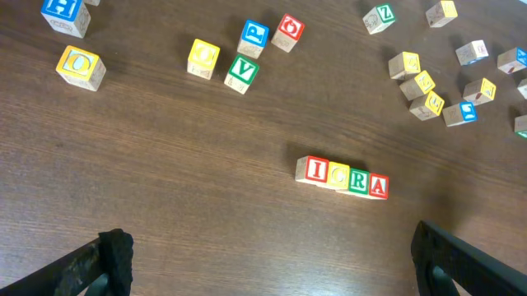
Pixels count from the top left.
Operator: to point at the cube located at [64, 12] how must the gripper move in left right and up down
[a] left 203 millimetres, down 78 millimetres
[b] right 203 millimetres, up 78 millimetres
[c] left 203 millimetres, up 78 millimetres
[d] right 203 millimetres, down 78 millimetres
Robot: c
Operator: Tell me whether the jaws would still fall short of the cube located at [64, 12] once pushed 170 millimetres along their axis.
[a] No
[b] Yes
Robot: b
